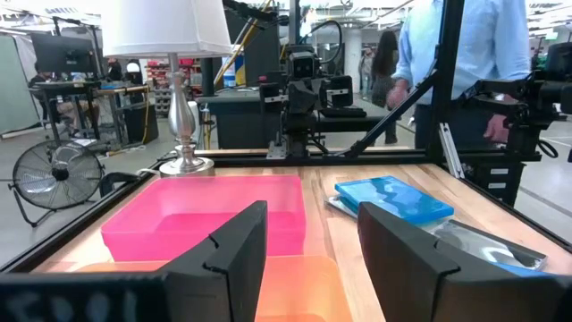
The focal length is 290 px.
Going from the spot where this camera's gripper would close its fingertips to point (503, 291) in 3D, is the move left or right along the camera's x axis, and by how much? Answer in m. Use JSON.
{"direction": "right", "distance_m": 0.023}

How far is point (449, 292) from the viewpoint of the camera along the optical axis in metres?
0.056

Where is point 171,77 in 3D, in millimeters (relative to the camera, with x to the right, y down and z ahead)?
(-244, -180, 600)

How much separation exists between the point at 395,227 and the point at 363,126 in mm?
728

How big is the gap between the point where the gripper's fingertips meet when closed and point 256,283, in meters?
0.035

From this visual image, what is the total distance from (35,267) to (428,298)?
0.496 meters

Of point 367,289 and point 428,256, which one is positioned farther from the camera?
point 367,289

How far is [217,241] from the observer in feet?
0.238

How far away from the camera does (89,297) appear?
1.37 inches

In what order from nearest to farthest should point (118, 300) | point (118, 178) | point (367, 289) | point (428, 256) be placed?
point (118, 300)
point (428, 256)
point (367, 289)
point (118, 178)

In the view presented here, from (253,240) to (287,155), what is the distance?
0.634 m

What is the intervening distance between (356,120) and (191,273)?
0.756 metres

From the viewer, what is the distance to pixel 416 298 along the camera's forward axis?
68 mm

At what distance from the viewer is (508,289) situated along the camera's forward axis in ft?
0.142

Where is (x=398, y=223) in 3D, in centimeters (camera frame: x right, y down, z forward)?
(3.2, 1.7, 8.5)

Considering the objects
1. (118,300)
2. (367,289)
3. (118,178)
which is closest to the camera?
(118,300)

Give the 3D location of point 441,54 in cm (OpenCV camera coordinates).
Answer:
(34.4, -24.7, 64.7)

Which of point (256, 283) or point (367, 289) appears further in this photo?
point (367, 289)

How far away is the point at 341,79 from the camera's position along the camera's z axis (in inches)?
23.28

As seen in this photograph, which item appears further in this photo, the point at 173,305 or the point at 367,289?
the point at 367,289

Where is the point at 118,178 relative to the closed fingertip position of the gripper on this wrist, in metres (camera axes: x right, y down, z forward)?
(-0.374, 0.012, 0.506)

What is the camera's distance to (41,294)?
0.114 ft

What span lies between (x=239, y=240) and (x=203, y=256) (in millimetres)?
11

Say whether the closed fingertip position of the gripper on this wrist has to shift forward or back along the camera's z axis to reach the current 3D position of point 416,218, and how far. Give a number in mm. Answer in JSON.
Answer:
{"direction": "forward", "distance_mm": 315}

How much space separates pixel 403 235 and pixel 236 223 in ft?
0.151

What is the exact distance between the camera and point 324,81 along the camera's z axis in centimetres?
58.0

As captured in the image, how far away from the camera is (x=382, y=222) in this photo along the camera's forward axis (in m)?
0.086
